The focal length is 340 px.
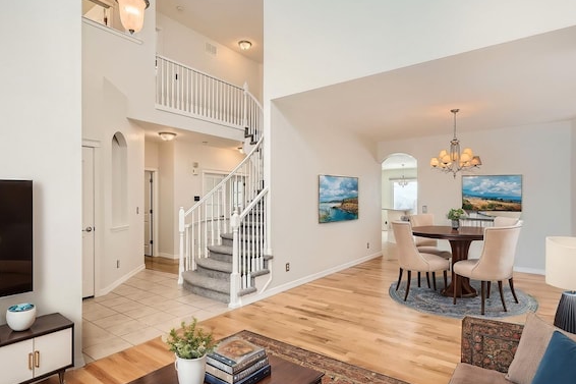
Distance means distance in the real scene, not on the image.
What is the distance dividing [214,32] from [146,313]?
6.34m

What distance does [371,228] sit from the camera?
23.8 ft

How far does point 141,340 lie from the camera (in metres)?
3.24

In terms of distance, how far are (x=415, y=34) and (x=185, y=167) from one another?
546 centimetres

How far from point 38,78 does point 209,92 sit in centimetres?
450

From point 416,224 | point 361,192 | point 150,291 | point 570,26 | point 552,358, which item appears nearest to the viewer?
point 552,358

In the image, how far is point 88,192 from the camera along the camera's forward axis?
4.62 m

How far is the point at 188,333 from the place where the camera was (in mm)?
1645

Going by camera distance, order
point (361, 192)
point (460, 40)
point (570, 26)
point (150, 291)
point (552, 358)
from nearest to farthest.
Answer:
point (552, 358), point (570, 26), point (460, 40), point (150, 291), point (361, 192)

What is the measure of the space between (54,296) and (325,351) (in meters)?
2.27

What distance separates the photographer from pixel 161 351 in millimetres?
3007

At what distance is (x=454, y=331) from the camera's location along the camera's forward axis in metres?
3.36

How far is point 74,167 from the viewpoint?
274cm

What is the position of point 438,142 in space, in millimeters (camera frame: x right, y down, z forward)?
(3080, -1020, 6865)

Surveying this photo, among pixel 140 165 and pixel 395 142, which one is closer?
pixel 140 165

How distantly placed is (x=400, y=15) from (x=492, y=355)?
3166mm

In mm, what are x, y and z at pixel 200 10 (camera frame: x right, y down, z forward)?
(-1762, -3670, 6875)

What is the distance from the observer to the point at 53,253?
2653 mm

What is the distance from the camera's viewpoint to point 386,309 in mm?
4052

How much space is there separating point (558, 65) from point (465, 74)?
848mm

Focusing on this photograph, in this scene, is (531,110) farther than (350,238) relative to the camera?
No

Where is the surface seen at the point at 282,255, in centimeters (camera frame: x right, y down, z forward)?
(-8, 92, 487)
